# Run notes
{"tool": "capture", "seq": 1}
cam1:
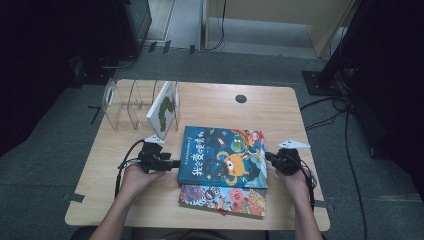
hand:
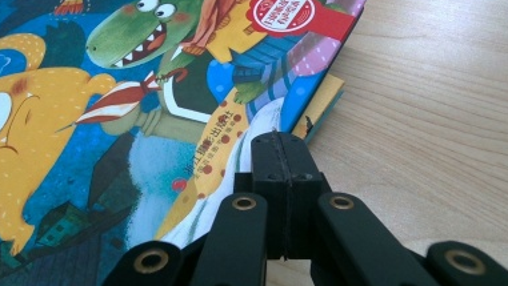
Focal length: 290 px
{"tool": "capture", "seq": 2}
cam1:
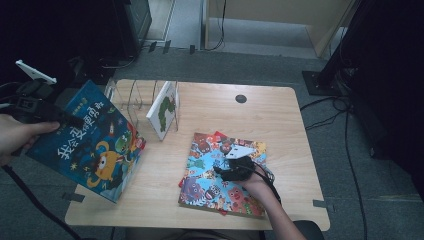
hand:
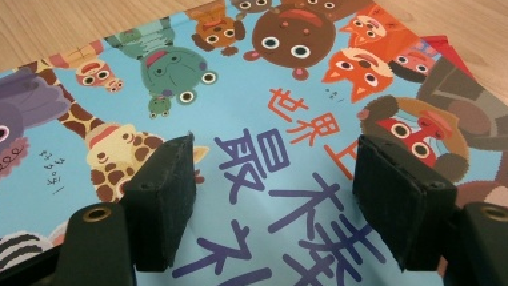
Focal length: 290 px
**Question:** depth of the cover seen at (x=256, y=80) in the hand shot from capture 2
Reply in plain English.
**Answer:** The range from the camera to the cover seen at (x=256, y=80) in the hand shot from capture 2 is 13.5 cm.

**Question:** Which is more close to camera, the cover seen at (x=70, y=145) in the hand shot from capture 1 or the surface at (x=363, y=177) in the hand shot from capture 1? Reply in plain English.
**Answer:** From the camera's viewpoint, the closer of the cover seen at (x=70, y=145) in the hand shot from capture 1 and the surface at (x=363, y=177) in the hand shot from capture 1 is the cover seen at (x=70, y=145) in the hand shot from capture 1.

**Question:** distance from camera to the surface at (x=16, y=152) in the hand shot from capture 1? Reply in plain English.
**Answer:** The z-distance from the camera to the surface at (x=16, y=152) in the hand shot from capture 1 is 11.3 cm.

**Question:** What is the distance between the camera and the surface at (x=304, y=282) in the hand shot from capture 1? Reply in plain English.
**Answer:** The camera depth at the surface at (x=304, y=282) in the hand shot from capture 1 is 11.6 cm.

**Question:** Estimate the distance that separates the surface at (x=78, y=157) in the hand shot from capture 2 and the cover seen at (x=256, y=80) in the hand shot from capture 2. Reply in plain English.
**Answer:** Measured point to point, the surface at (x=78, y=157) in the hand shot from capture 2 and the cover seen at (x=256, y=80) in the hand shot from capture 2 are 8.2 cm apart.

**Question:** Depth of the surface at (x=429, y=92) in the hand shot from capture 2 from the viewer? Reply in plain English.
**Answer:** From the lens, the surface at (x=429, y=92) in the hand shot from capture 2 is about 13.1 cm away.

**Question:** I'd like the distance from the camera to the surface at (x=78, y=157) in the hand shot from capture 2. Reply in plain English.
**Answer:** From where the picture was taken, the surface at (x=78, y=157) in the hand shot from capture 2 is about 11.4 cm away.

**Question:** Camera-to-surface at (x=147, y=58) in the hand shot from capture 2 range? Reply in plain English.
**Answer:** The camera is separated from the surface at (x=147, y=58) in the hand shot from capture 2 by 14.2 cm.

